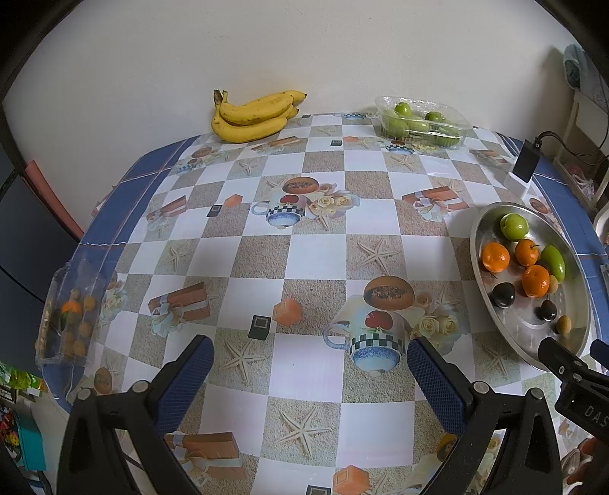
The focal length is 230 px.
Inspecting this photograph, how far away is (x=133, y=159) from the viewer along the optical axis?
0.56m

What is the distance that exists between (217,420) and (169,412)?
0.15 meters

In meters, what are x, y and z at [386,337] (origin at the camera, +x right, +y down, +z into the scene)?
(0.071, 0.064, 0.201)

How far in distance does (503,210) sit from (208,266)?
39.9cm

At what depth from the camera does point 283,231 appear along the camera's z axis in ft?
0.94

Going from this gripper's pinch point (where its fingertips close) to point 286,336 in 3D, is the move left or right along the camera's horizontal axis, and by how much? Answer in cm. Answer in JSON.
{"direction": "left", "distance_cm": 2.0}

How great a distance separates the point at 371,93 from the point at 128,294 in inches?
24.21

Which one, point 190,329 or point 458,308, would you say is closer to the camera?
point 458,308

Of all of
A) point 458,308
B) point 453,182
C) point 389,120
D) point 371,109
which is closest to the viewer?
point 458,308

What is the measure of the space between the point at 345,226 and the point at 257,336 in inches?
6.34

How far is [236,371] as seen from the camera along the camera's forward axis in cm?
20.3

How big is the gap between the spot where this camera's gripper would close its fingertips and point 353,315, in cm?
9.8

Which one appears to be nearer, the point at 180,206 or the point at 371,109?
the point at 180,206

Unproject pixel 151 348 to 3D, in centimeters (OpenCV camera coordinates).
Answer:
(-18.9, 9.7, 22.3)

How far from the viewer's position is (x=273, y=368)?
0.658 ft

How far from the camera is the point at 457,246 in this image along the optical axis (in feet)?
0.79

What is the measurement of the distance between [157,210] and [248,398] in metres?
0.36

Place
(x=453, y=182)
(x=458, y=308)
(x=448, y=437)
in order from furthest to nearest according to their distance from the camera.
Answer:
(x=453, y=182) → (x=458, y=308) → (x=448, y=437)

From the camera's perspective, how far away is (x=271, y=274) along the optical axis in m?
0.26

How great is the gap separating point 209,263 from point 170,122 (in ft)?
1.71

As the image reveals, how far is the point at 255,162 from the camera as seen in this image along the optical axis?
1.232ft

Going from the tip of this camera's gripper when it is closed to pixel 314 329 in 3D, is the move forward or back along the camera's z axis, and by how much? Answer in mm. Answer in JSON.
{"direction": "forward", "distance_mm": 84}

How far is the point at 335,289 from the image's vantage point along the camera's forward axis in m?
0.24

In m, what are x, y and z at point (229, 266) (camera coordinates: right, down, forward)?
(-0.094, -0.002, 0.268)

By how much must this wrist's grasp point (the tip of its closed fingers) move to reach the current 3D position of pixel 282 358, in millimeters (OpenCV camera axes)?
(-24, 48, 74)

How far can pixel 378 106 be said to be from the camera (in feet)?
1.19

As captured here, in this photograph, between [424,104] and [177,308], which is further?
[424,104]
